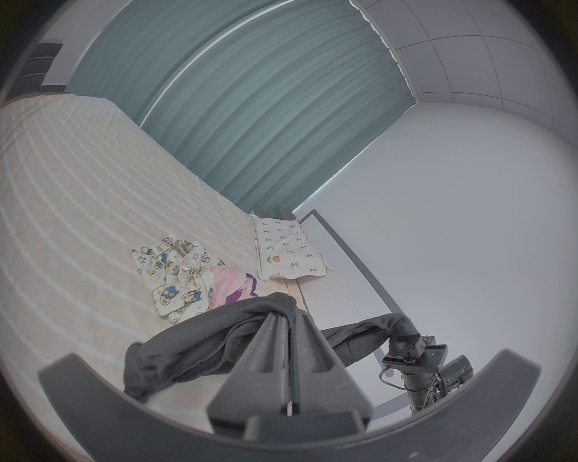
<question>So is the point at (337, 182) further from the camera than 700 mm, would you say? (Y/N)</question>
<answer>Y.</answer>
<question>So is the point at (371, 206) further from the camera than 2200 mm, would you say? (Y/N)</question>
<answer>N.</answer>
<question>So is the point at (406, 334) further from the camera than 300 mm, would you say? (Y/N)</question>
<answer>N.</answer>
